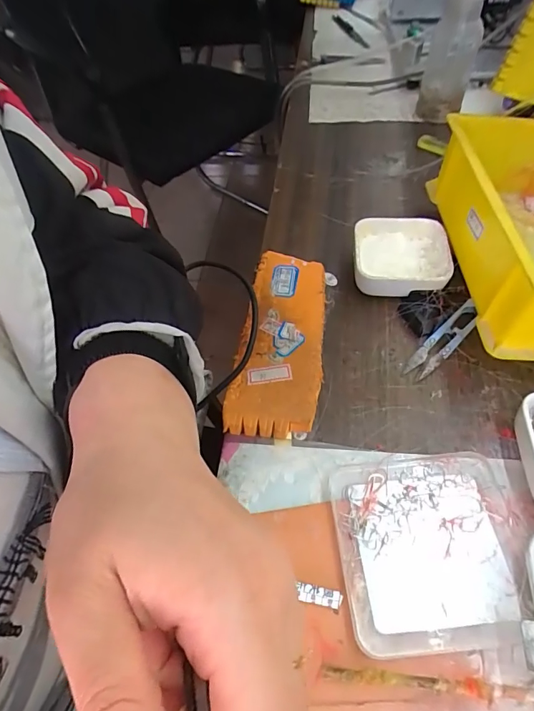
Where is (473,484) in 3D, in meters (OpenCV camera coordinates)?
(0.137, 0.086, 0.283)

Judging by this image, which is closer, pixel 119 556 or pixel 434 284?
pixel 119 556

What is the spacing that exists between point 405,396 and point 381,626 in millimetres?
157

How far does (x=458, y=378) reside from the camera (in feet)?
1.098

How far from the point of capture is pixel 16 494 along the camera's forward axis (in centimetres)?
20.1

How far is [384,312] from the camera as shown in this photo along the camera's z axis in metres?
0.383

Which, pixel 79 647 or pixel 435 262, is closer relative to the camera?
pixel 79 647

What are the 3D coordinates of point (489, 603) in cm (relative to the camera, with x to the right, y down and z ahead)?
(12.6, 14.0, 24.2)

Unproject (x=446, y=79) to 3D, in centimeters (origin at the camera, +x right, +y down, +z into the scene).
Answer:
(22.4, -34.5, 53.4)

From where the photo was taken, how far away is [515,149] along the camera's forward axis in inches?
16.37

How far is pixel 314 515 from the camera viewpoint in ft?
0.906

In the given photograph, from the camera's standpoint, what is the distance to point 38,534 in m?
0.221

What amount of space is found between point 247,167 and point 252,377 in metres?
1.797

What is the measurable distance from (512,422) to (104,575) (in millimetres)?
286

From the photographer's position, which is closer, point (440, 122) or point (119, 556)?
point (119, 556)

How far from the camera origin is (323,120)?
1.980ft

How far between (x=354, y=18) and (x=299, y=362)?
32.35 inches

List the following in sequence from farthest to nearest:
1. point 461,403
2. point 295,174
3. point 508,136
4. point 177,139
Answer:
1. point 177,139
2. point 295,174
3. point 508,136
4. point 461,403

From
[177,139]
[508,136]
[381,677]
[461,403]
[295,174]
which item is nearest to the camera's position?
[381,677]

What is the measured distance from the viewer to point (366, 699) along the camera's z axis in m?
0.221

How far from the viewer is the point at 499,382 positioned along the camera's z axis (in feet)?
1.089

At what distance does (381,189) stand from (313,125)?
0.195 meters

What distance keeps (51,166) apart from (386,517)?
292 mm
